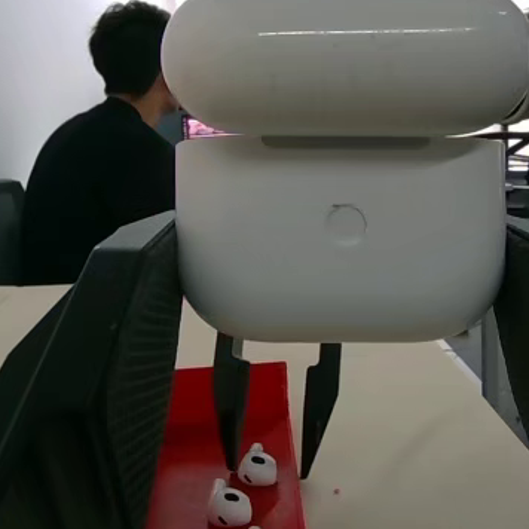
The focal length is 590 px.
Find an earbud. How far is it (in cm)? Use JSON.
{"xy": [229, 505], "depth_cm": 26.9}
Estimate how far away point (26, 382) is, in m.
0.062
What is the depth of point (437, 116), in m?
0.078
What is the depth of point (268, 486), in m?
0.297
